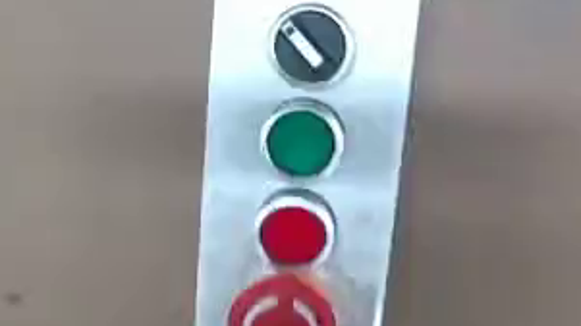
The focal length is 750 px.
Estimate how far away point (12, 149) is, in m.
0.34
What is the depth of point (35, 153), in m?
0.34
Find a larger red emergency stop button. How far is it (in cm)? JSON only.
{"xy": [280, 325], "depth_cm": 26.3}
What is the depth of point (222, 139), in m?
0.27
